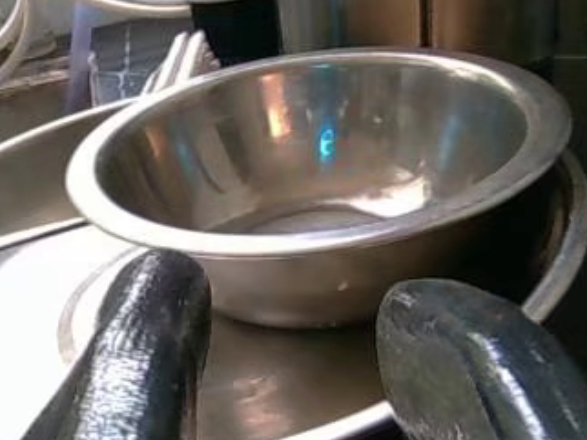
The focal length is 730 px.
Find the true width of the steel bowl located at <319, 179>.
Roughly 10.3 cm.
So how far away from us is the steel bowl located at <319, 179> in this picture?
Looks like 22.1 cm.
